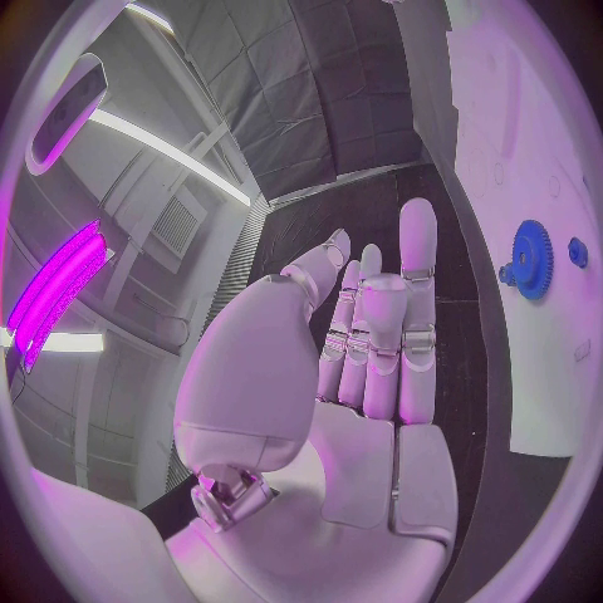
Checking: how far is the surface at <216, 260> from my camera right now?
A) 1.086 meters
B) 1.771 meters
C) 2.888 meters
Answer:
B) 1.771 meters
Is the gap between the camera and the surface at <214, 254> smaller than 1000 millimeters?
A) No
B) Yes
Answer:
A) No
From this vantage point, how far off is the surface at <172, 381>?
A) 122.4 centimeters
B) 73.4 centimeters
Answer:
A) 122.4 centimeters
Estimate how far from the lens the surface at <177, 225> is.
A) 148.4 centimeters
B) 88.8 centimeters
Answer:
A) 148.4 centimeters
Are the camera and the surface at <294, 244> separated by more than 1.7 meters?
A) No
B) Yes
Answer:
A) No
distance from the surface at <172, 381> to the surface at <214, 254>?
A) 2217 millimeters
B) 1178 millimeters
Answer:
B) 1178 millimeters
